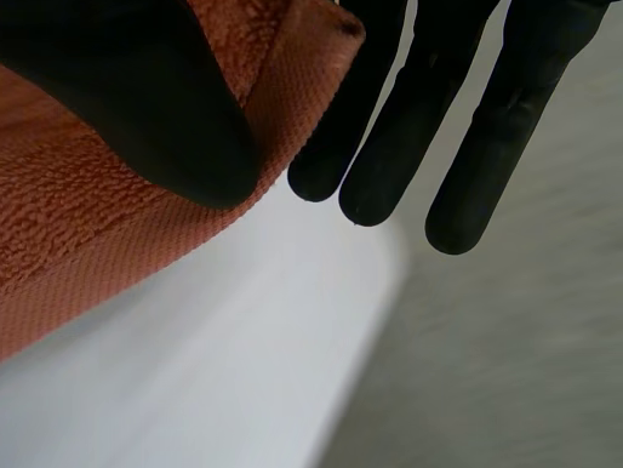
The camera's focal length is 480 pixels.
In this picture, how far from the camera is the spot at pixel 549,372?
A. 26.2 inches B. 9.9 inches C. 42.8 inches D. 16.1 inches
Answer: A
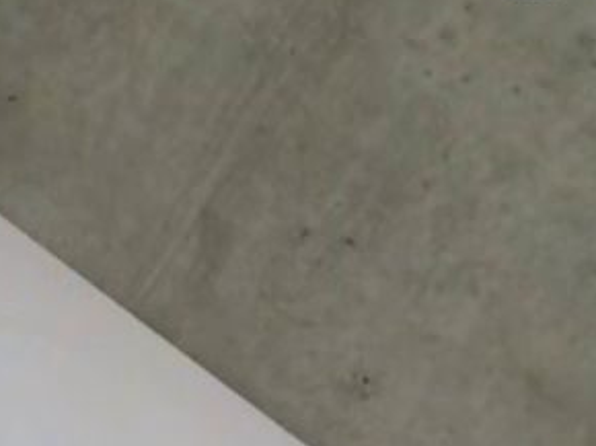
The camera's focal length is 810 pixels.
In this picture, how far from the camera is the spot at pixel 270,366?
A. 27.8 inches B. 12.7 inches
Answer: A
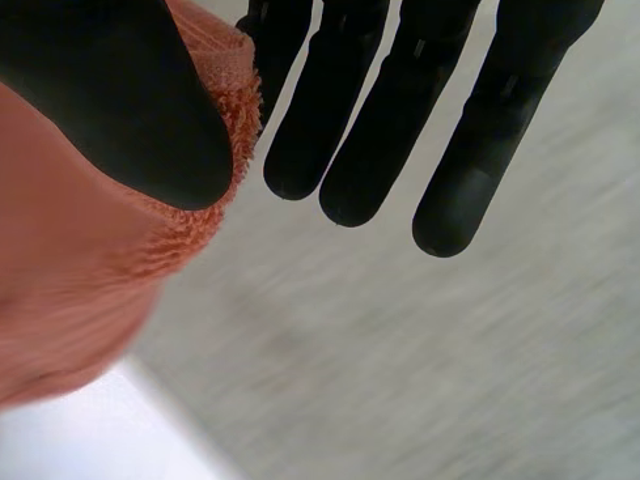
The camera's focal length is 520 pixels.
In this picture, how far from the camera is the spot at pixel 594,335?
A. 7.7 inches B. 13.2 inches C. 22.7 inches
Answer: C
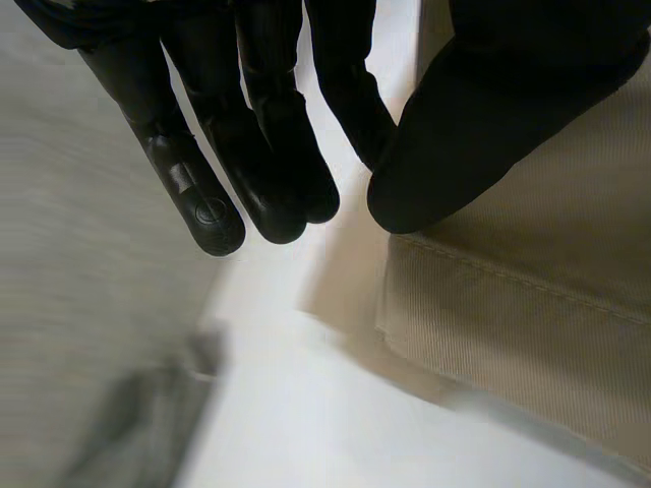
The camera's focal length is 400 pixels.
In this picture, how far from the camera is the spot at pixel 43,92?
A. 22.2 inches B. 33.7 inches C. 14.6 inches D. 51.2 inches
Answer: A
